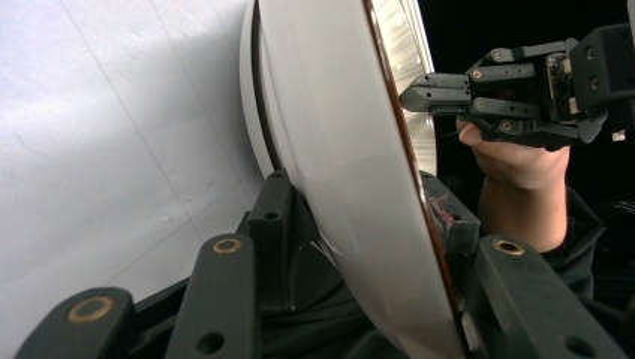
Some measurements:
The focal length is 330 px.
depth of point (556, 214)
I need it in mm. 290 millimetres
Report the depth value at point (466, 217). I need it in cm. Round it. 8 centimetres
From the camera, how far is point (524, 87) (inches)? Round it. 8 inches
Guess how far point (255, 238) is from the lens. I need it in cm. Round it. 8 centimetres
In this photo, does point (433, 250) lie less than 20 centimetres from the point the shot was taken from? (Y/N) Y
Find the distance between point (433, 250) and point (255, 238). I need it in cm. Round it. 4 centimetres
